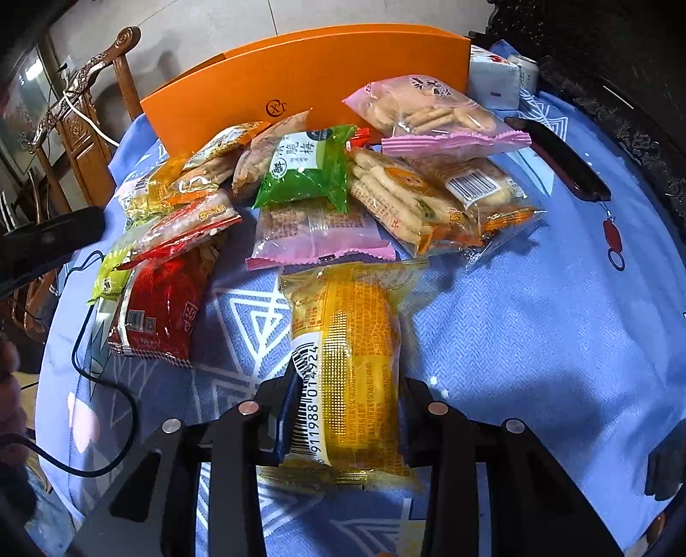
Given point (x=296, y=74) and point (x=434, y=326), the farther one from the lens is point (x=296, y=74).
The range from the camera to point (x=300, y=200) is 155 mm.
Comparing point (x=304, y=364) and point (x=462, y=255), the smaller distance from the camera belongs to point (x=304, y=364).
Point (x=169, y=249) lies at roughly 127 mm from the camera.
